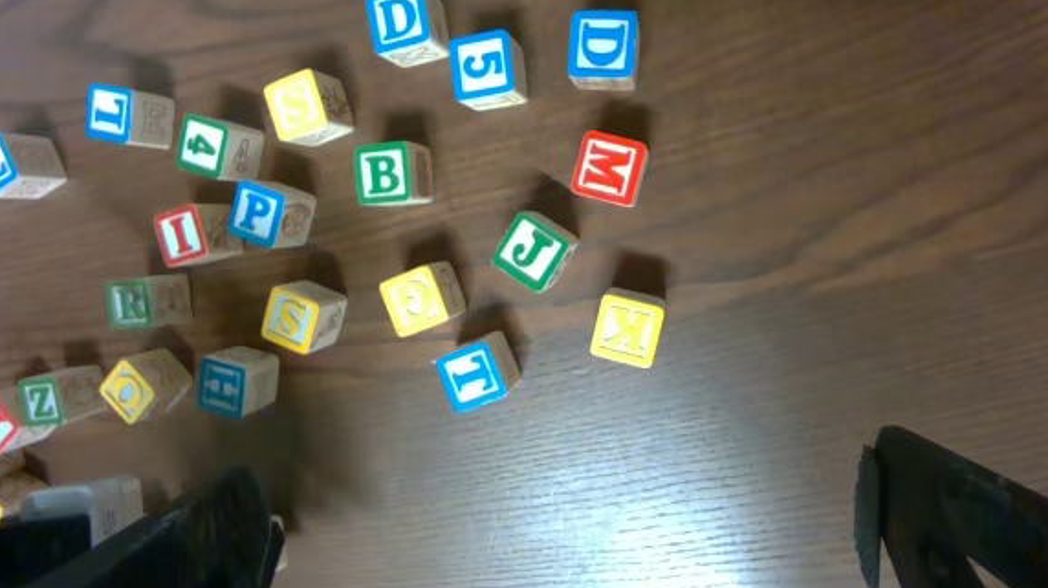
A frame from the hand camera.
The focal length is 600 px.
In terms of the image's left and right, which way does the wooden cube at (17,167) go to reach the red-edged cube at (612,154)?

right

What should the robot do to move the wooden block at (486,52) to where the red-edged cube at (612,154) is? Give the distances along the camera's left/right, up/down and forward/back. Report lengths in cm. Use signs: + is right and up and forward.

5.9, -5.1, -0.8

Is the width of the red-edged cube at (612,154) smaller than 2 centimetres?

no

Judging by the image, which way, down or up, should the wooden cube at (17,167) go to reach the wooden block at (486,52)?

up

